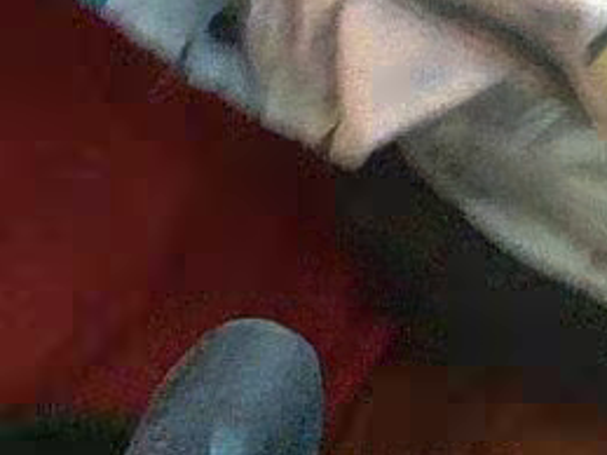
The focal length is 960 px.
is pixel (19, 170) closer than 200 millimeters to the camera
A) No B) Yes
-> A)
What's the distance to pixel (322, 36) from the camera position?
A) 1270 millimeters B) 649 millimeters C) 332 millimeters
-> C)
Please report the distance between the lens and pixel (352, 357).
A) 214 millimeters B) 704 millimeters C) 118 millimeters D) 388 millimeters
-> B)
